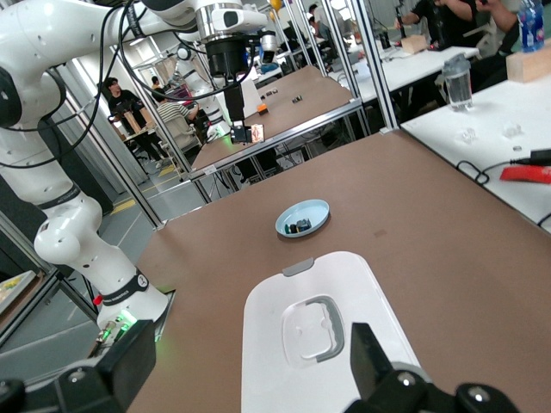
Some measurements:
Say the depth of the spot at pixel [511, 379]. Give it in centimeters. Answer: 48.1
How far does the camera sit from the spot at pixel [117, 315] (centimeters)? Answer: 88.4
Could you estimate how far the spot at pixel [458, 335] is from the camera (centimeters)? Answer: 56.4
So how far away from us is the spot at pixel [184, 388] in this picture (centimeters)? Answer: 70.7
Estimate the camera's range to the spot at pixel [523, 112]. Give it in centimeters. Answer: 109.3
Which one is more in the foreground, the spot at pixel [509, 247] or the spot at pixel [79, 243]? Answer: spot at pixel [509, 247]
